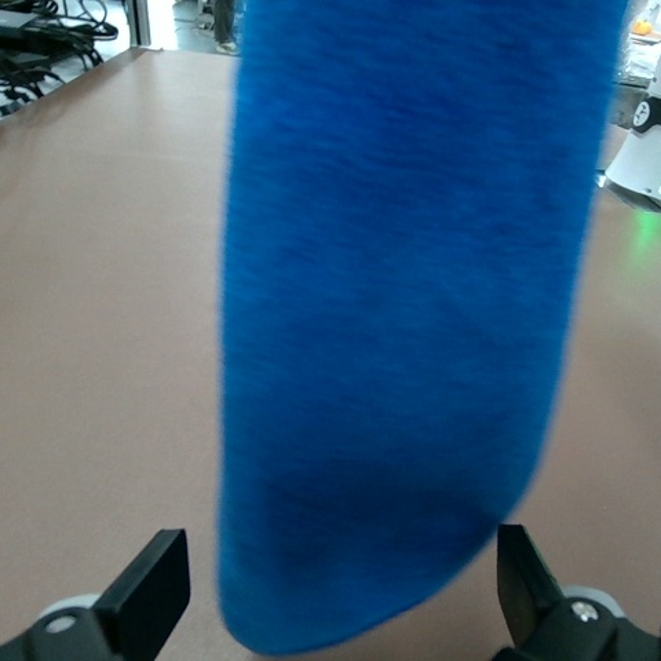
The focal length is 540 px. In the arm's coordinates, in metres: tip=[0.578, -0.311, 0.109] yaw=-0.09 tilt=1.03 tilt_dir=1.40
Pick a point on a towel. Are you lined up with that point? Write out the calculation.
Towel: at (402, 317)
Going straight down, the gripper lands at: (345, 538)
Gap right in the image ≈ 0.006 m
Gap up in the image ≈ 0.006 m
Image right, in the arm's axes = (cos(yaw), sin(yaw)) = (cos(-0.09), sin(-0.09)) = (0.996, -0.090)
Image up, in the arm's axes = (-sin(yaw), cos(yaw)) = (0.090, 0.996)
Move = gap right × image right + gap up × image up = 0.006 × (0.996, -0.090) + 0.006 × (0.090, 0.996) = (0.007, 0.005) m
Goal = tip + move = (0.578, -0.311) + (0.007, 0.005) = (0.585, -0.306) m
Distance to move = √(0.007² + 0.005²) = 0.009 m
Lined up (within 0.02 m)? 0.009 < 0.02, so yes
